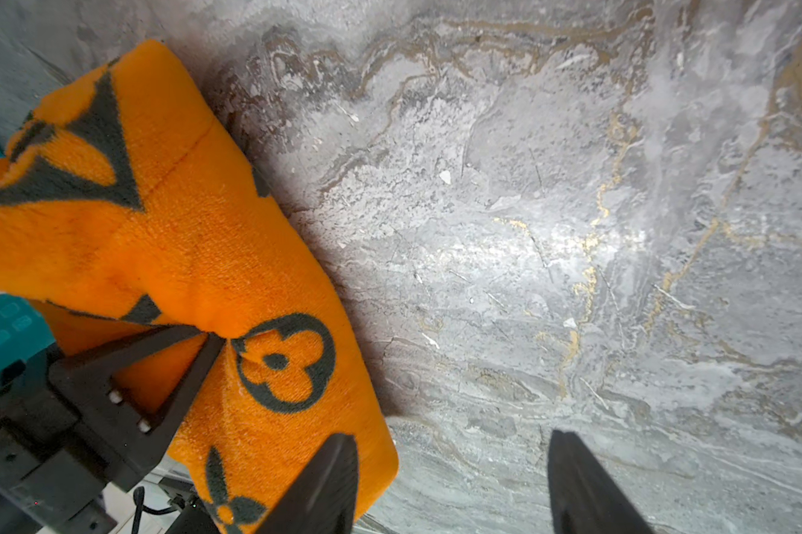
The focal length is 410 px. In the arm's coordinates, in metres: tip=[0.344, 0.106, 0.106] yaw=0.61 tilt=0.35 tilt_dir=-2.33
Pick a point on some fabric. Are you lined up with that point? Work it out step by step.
Fabric: at (123, 221)
Spot straight below the gripper: (541, 237)
Offset right in the image ≈ -0.160 m
Offset up in the image ≈ 0.008 m
Image right, in the arm's axes = (cos(yaw), sin(yaw)) = (cos(0.61), sin(0.61)) = (0.820, 0.573)
Image up, in the arm's axes = (-sin(yaw), cos(yaw)) = (-0.573, 0.820)
Move = offset right * image right + offset up * image up = -0.160 * (0.820, 0.573) + 0.008 * (-0.573, 0.820) = (-0.136, -0.085) m
New position = tip + move = (0.344, 0.106) + (-0.136, -0.085) = (0.208, 0.021) m
Length of the move = sqrt((-0.136)^2 + (-0.085)^2) = 0.160 m
Lined up (within 0.02 m)? 0.160 >= 0.02, so no
